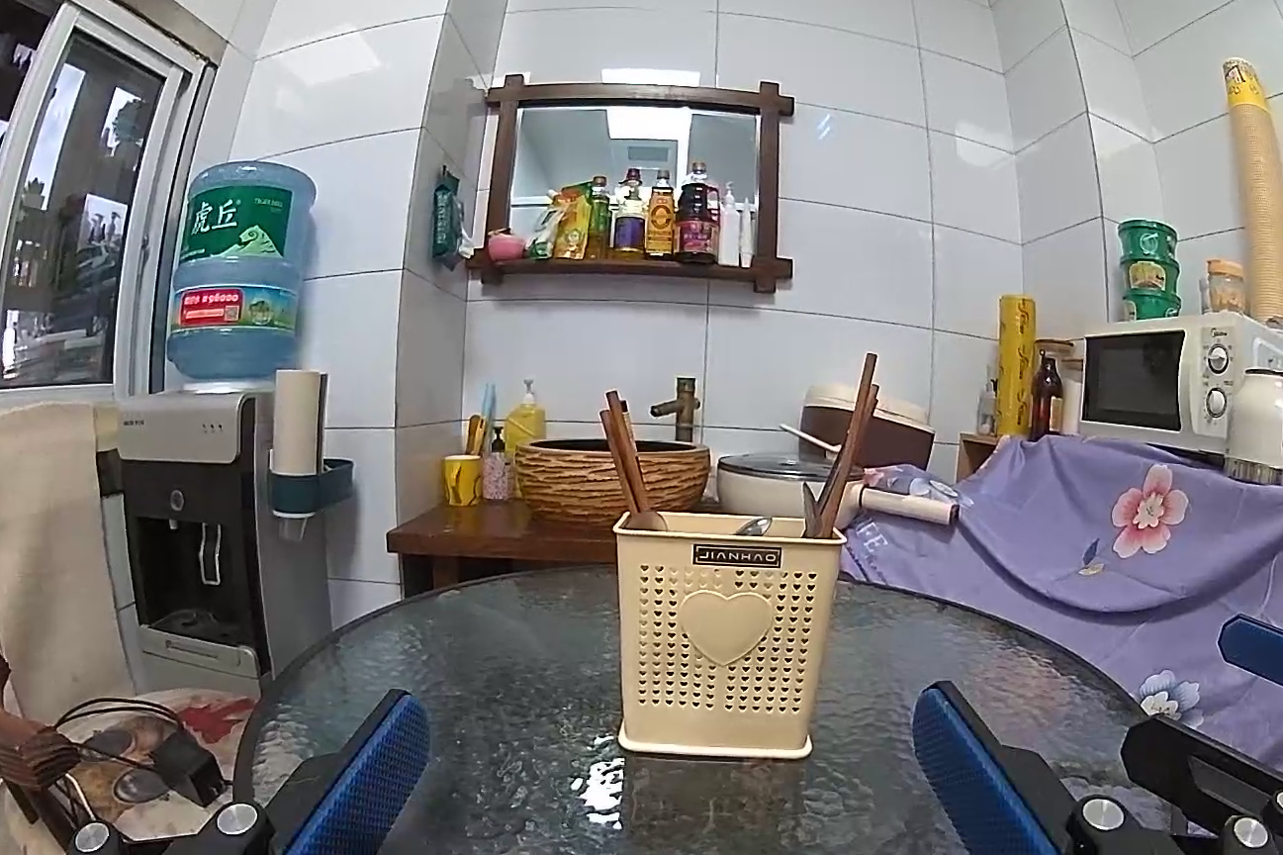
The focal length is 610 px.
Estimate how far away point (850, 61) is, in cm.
129.4
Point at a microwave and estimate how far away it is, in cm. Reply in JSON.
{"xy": [1158, 379], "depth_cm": 84.6}
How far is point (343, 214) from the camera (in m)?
0.954
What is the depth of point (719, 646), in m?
0.377
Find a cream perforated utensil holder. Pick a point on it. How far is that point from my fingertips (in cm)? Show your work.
Where the fingertips would meet: pixel (671, 673), depth ~ 13.1 cm
Cream perforated utensil holder: pixel (728, 636), depth ~ 37.5 cm
Ahead = object depth - fingertip depth = 37.5 - 13.1 = 24.4 cm
Right of the fingertips ~ 3.5 cm
Down from the fingertips ~ 4.1 cm
Straight-line distance = sqrt(ahead**2 + right**2 + down**2) = sqrt(24.4**2 + 3.5**2 + 4.1**2) = 25.0 cm
